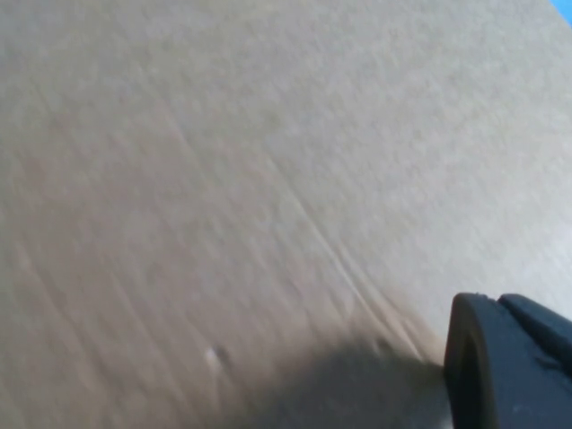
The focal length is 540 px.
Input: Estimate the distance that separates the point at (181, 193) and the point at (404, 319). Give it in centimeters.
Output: 5.8 cm.
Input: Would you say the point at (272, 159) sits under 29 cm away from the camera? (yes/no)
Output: Yes.
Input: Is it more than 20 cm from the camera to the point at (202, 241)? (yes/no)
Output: No.
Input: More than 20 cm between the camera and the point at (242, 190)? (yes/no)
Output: No.
